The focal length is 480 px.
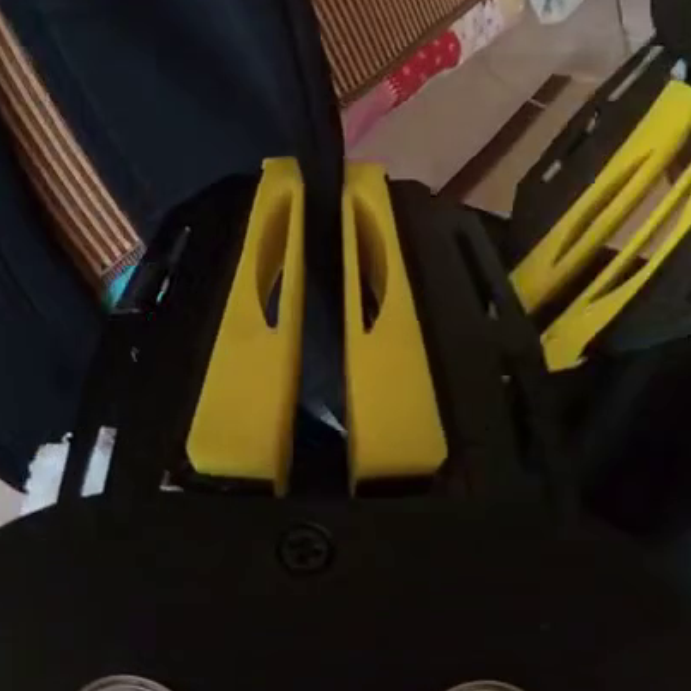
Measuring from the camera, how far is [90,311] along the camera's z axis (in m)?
0.28

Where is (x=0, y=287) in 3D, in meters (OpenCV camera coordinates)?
(-0.200, -0.019, 0.241)

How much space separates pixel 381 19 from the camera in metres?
0.32

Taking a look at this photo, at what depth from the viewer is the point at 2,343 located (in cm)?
25.6

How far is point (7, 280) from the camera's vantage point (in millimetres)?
241

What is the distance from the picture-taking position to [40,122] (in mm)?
220

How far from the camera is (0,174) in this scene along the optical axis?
8.42 inches

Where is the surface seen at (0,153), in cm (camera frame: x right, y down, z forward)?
(-19.3, -9.1, 21.0)

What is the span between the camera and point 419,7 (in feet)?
1.11

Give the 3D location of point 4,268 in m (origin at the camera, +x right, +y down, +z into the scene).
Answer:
(-0.197, -0.030, 0.237)

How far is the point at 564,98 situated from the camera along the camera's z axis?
163.5 cm

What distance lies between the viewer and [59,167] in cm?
23.8
